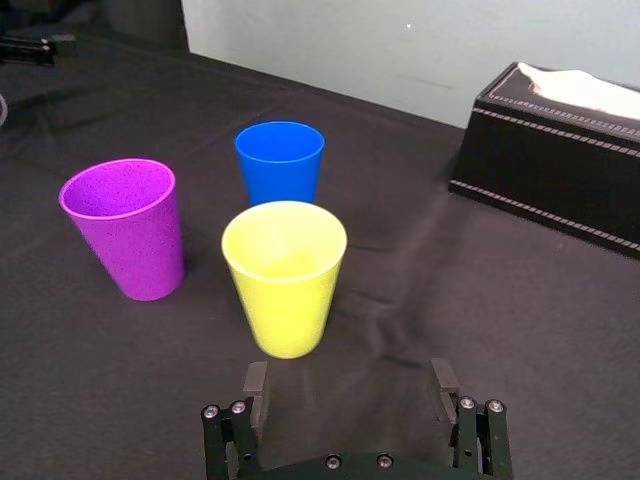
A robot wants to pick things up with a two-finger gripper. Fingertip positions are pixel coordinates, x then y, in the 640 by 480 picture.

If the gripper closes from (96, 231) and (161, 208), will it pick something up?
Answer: No

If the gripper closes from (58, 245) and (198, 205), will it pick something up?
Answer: Yes

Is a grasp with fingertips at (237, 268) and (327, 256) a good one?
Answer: No

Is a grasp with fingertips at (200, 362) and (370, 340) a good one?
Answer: No

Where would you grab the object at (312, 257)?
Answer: [[209, 278], [360, 273]]

